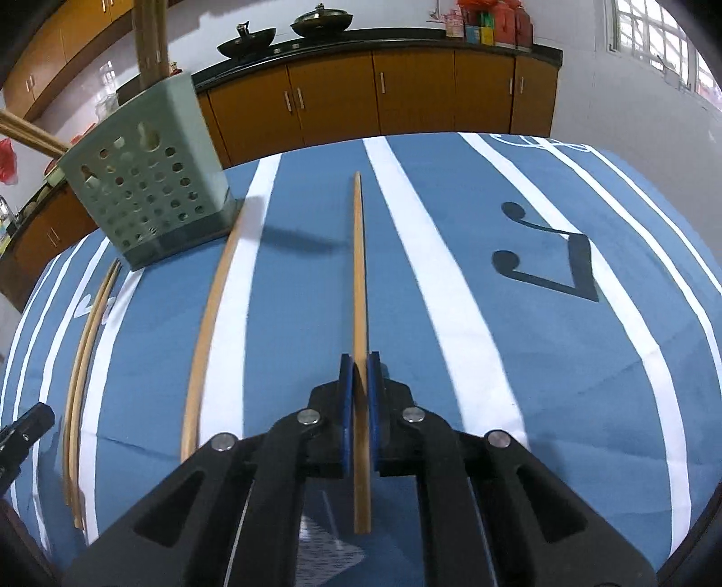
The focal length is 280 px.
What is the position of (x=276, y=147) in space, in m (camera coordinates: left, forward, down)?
(0.401, 1.167, -0.709)

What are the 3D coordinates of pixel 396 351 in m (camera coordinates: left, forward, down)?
(-0.018, 0.135, 0.028)

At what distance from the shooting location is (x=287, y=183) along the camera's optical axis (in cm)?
25.6

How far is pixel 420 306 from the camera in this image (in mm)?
150

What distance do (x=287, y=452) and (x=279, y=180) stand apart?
26.4 cm

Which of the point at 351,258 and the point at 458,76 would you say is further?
the point at 458,76

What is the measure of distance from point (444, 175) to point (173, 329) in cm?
26.1

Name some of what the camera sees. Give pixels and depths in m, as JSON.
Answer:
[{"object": "green perforated utensil holder", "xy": [143, 193], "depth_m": 0.160}]

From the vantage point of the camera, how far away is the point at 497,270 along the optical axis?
0.16 metres

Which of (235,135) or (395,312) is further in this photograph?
(235,135)

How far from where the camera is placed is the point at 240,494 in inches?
2.20

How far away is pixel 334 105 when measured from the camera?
1.06 m

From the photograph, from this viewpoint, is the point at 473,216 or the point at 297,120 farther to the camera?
the point at 297,120

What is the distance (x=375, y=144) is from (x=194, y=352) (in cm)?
28.8

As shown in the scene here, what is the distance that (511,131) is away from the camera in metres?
1.26

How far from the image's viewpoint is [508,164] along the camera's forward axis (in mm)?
254

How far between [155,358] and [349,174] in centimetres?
23.0

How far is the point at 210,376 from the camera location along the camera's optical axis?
0.14m
